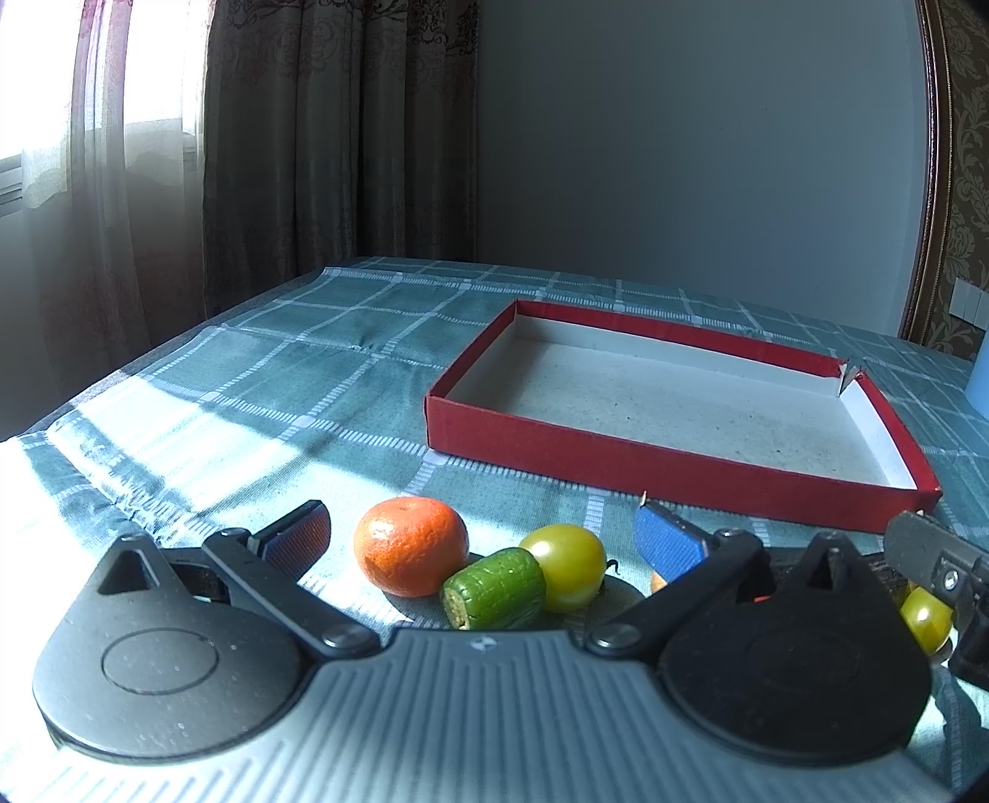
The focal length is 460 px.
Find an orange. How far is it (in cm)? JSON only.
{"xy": [410, 542], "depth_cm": 15.4}
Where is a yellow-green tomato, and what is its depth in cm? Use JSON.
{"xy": [572, 559], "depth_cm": 15.5}
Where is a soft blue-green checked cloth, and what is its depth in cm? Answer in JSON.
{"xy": [290, 399], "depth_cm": 29.2}
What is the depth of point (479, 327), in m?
0.424
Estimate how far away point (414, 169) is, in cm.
107.8
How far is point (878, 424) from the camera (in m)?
0.254
